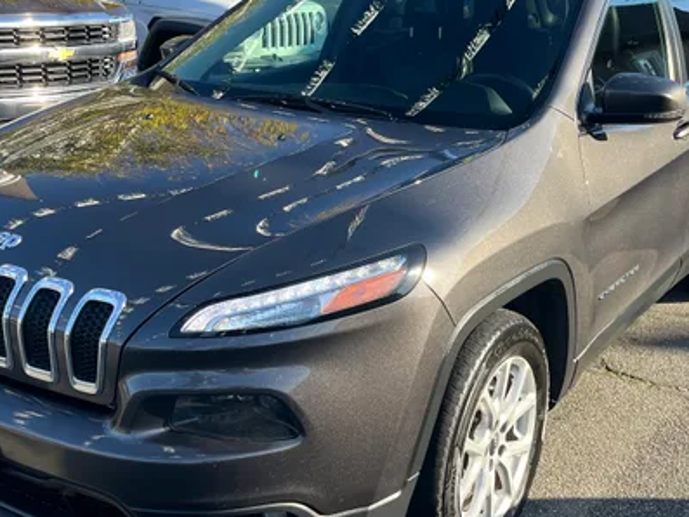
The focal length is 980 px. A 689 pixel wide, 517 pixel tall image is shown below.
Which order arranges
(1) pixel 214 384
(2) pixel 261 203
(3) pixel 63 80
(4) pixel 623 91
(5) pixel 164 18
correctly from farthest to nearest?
(5) pixel 164 18, (3) pixel 63 80, (4) pixel 623 91, (2) pixel 261 203, (1) pixel 214 384

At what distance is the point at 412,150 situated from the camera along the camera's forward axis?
9.44ft

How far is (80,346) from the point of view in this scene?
7.31 ft

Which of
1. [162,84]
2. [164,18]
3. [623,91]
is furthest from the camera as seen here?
[164,18]

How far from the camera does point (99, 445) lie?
2178 millimetres

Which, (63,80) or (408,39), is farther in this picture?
(63,80)

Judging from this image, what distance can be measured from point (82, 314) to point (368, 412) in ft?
2.26

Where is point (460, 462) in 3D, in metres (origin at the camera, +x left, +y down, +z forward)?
(-0.30, 0.53, 2.58)

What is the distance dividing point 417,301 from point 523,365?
663mm

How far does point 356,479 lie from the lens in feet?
7.47

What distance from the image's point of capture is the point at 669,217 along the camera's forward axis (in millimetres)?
3739

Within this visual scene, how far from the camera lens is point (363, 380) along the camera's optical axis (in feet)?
7.32

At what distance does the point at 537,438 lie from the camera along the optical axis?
3.02m

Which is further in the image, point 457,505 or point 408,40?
point 408,40

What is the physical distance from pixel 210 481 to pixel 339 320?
1.48 ft

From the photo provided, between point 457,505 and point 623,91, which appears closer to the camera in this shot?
point 457,505

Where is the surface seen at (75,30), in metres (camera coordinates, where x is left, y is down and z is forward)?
(1.88, -1.59, 6.81)

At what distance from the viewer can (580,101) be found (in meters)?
3.16

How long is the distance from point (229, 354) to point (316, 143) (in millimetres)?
1007

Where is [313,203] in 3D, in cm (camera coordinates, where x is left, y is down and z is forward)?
(8, -14, 253)

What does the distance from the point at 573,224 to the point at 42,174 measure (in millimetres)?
1565

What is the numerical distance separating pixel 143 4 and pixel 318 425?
8371 millimetres

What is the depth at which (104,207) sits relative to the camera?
2528mm
